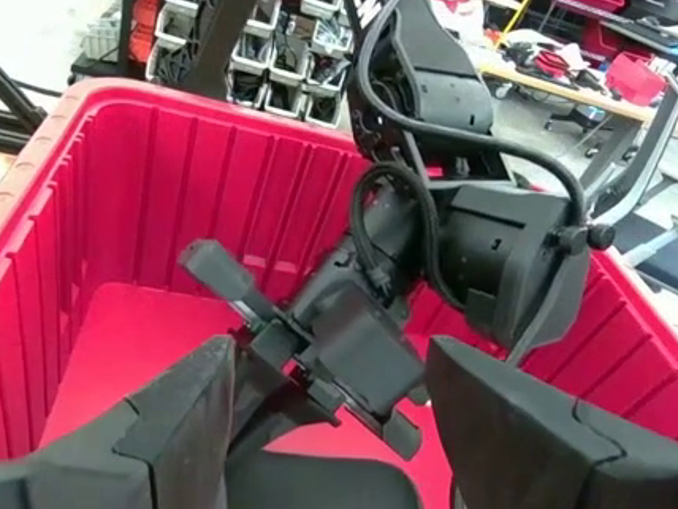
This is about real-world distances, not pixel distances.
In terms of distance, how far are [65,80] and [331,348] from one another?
277.3 centimetres

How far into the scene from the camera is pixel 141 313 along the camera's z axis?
470 millimetres

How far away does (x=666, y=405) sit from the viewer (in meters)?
0.348

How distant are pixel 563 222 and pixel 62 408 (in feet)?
1.192

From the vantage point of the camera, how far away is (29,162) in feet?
0.912

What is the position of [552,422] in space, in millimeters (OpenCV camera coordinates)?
(28, 22, 71)

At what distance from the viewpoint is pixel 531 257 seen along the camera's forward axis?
9.65 inches

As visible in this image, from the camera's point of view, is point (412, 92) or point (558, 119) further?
point (558, 119)

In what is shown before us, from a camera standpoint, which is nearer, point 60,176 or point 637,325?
point 60,176

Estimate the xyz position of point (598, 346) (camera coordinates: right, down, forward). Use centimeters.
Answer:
(19.0, 6.8, 40.4)

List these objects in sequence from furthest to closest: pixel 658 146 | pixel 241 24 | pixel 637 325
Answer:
1. pixel 658 146
2. pixel 241 24
3. pixel 637 325

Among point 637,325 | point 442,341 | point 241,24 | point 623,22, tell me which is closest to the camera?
point 442,341

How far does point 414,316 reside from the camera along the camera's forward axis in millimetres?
544

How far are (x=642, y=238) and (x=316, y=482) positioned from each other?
199.0cm

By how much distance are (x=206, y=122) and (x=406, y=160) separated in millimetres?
190

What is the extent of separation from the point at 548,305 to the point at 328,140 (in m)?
0.237

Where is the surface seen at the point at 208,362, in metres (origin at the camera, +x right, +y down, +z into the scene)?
(-0.023, 0.019, 0.088)

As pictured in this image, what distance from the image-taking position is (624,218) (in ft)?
6.772

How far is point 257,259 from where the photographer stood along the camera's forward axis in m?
0.492

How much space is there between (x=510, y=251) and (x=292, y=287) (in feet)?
0.968

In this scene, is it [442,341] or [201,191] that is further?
[201,191]

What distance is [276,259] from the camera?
0.494 metres

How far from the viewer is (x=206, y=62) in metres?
0.524
